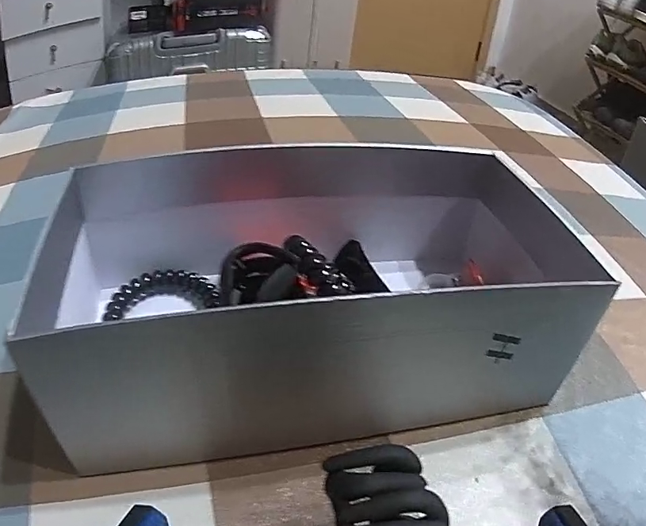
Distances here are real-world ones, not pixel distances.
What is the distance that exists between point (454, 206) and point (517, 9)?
95.71 inches

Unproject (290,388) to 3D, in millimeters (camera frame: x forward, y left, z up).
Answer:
(133, 9, -35)

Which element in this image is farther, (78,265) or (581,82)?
(581,82)

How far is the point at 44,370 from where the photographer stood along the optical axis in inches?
4.23

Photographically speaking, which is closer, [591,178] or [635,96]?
[591,178]

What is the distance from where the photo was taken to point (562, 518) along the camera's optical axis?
87 mm

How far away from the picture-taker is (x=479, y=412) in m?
0.166

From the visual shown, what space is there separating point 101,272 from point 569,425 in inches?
8.19

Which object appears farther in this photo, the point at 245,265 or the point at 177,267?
the point at 177,267

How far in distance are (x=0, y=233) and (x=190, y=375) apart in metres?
0.213

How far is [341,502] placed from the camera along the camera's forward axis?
10.0 cm

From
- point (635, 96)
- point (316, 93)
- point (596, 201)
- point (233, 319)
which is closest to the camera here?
point (233, 319)

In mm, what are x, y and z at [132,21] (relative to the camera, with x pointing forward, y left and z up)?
(1268, 564, 760)

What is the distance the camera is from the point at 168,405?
0.126 m

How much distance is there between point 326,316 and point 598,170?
39.9 centimetres

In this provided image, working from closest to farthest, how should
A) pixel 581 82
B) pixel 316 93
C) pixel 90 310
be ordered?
pixel 90 310 < pixel 316 93 < pixel 581 82

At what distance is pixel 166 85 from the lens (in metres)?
0.478

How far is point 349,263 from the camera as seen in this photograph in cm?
20.8

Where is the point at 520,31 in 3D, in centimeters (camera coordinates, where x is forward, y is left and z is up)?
(210.6, -92.8, 121.2)

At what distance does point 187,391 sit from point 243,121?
30.5 centimetres

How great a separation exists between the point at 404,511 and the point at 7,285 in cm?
22.0

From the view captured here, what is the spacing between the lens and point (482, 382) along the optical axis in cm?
15.3

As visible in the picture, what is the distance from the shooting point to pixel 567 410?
6.87 inches
